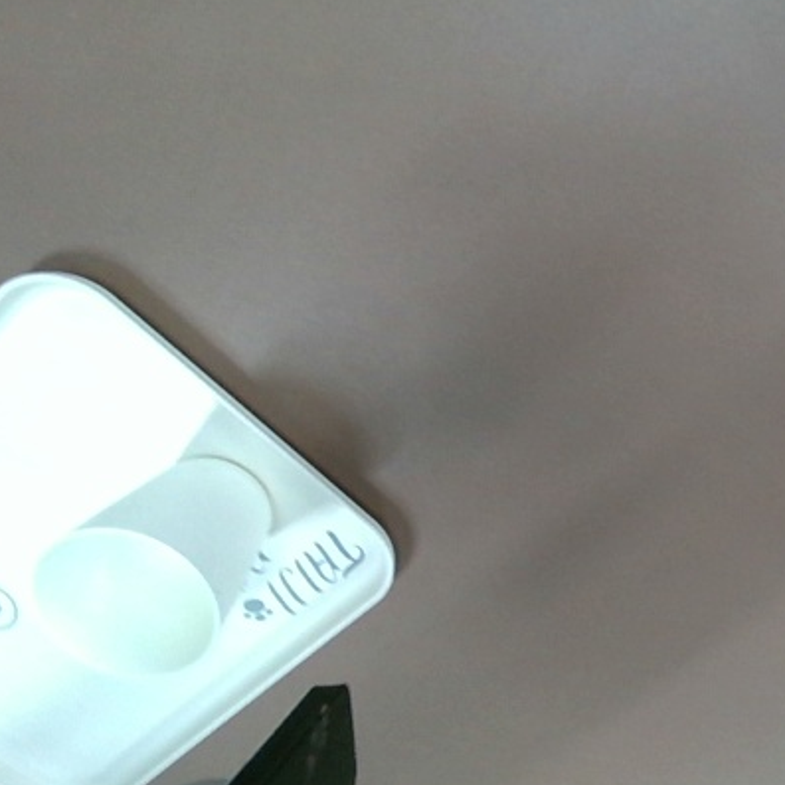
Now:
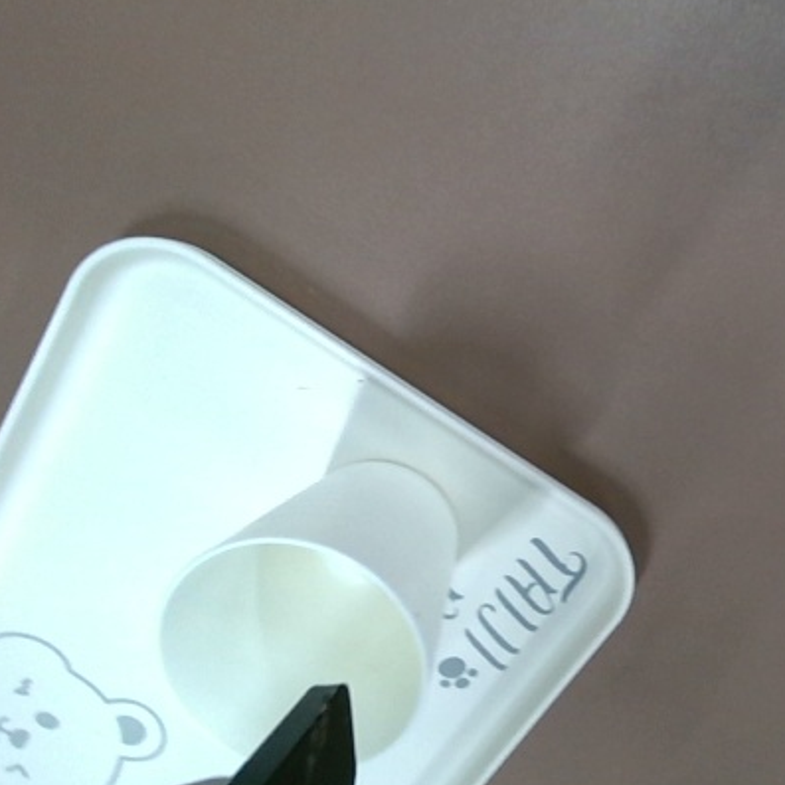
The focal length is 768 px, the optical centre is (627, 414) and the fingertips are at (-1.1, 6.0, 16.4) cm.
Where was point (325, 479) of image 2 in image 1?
[174, 470]
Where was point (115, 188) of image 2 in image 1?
[37, 229]
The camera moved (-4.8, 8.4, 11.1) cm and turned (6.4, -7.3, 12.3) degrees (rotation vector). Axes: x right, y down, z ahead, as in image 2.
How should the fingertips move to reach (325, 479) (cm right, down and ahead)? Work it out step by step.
In image 1: (174, 470)
Lens distortion: small
Corrected for the turn = (174, 470) rotated by (-6.4, 7.3, -12.3) degrees = (319, 632)
Disparity in y = 632 - 479 = 153 px
Pixels from centre = 632 - 414 = 218 px
Depth = (focal length * move down - pixels from centre * move ahead) / disparity = (768 * 8.4 - 218 * 11.1) / 153 = (6451.2 - 2419.8) / 153 = 4031.4 / 153 = 26.3 cm
Right of the camera = (x - centre x) * depth / focal length = (325 - 627) * 26.3 / 768 = -10.3 cm
Down from the camera = (y - centre y) * depth / focal length = (479 - 414) * 26.3 / 768 = 2.2 cm
Offset = (right, down, depth) - fingertips = (-10.3, 2.2, 26.3) - (-1.1, 6.0, 16.4) = (-9.2, -3.8, 9.9) cm
Would the fingertips close on that exact spot? no
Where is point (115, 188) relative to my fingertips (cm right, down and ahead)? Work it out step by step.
In image 1: (37, 229)
Lens distortion: small
Corrected for the turn = (37, 229) rotated by (-6.4, 7.3, -12.3) degrees = (170, 436)
Disparity in y = 436 - 188 = 248 px
Pixels from centre = 436 - 414 = 22 px
Depth = (focal length * move down - pixels from centre * move ahead) / disparity = (768 * 8.4 - 22 * 11.1) / 248 = (6451.2 - 244.2) / 248 = 6207 / 248 = 25.0 cm
Right of the camera: about -16.9 cm
Down from the camera: about -7.5 cm
Offset = (right, down, depth) - fingertips = (-16.9, -7.5, 25.0) - (-1.1, 6.0, 16.4) = (-15.8, -13.5, 8.6) cm
Would the fingertips close on that exact spot? no
